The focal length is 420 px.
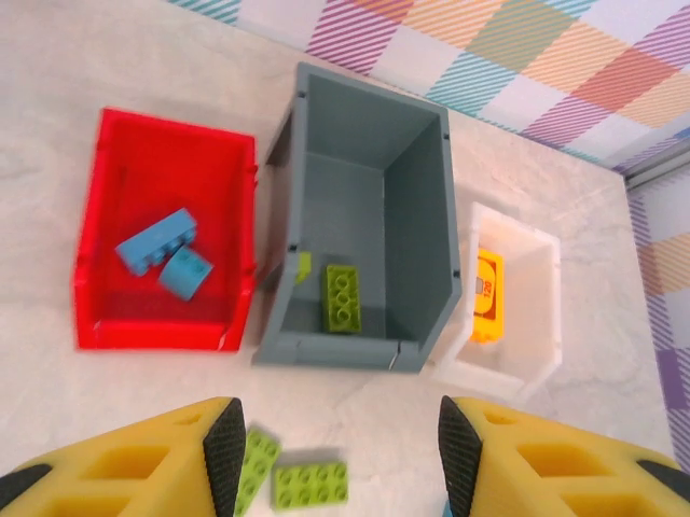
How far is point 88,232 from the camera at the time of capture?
29.0 cm

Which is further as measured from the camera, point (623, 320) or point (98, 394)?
point (623, 320)

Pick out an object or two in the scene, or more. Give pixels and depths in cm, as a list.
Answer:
- green brick [343,297]: 41.2 cm
- white tray [539,280]: 46.6 cm
- grey bin [415,217]: 42.1 cm
- red bin [92,268]: 29.0 cm

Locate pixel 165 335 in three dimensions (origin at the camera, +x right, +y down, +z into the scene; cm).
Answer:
(-13.3, 5.8, 32.3)

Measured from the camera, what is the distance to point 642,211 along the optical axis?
28.47 inches

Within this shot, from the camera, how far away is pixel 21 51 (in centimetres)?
38.8

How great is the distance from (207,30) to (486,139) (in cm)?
39.0

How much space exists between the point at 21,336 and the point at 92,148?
175 millimetres

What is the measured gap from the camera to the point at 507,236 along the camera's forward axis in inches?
18.44

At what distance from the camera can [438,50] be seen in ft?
1.68

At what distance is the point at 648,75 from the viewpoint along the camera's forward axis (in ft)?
1.76

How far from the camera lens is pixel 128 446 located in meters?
0.07

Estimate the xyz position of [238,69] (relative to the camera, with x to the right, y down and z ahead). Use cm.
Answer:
(-11.3, -21.5, 47.4)

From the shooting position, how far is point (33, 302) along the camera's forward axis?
1.089ft

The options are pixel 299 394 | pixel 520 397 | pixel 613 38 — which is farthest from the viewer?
pixel 613 38

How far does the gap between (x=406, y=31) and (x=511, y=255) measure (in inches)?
11.43

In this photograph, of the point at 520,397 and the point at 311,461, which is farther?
the point at 520,397

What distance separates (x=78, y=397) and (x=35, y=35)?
13.37 inches
